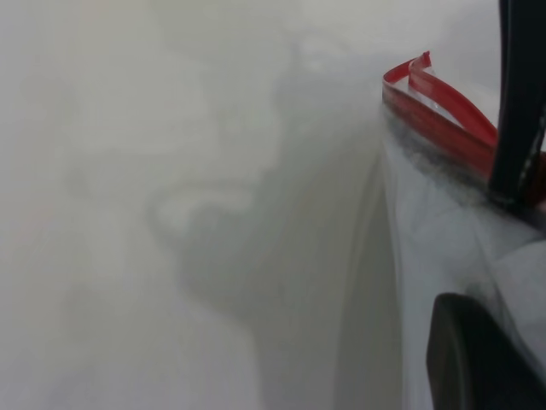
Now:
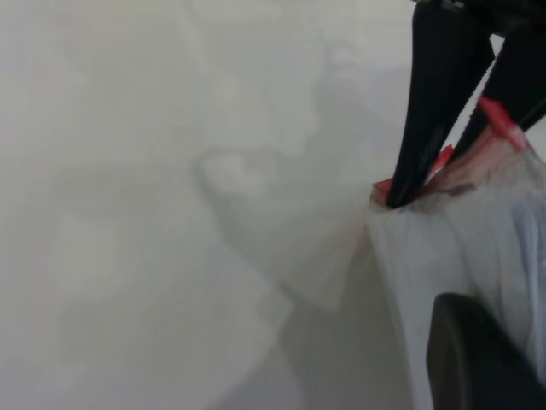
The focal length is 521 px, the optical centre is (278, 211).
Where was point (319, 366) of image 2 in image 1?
[309, 391]
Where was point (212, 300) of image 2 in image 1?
[195, 335]
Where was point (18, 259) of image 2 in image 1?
out of view
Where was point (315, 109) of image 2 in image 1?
[287, 117]
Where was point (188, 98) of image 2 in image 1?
[154, 121]
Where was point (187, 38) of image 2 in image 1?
[148, 55]
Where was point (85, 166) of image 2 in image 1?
[53, 207]
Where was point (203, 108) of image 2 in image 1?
[171, 129]
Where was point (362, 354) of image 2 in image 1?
[352, 374]
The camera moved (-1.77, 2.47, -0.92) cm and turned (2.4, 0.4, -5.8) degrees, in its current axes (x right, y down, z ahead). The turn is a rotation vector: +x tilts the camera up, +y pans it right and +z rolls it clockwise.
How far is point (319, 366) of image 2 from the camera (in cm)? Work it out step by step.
Same point in image 1: (309, 391)
Lens distortion: small
Without the rotation = (309, 391) rotated by (-2.4, -0.4, 5.8) degrees = (286, 418)
Disparity in y = 418 - 366 = 52 px
Pixels from centre = 418 - 211 = 207 px
Depth = (focal length * move down - pixels from centre * move ahead) / disparity = (521 * 2.47 - 207 * (-0.92)) / 52 = (1286.87 - (-190.44)) / 52 = 1477.31 / 52 = 28.4 cm
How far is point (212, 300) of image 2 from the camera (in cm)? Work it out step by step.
Same point in image 1: (195, 335)
Lens distortion: small
Without the rotation = (195, 335) rotated by (-2.4, -0.4, 5.8) degrees = (177, 349)
Disparity in y = 349 - 300 = 49 px
Pixels from centre = 349 - 211 = 138 px
Depth = (focal length * move down - pixels from centre * move ahead) / disparity = (521 * 2.47 - 138 * (-0.92)) / 49 = (1286.87 - (-126.96)) / 49 = 1413.83 / 49 = 28.9 cm
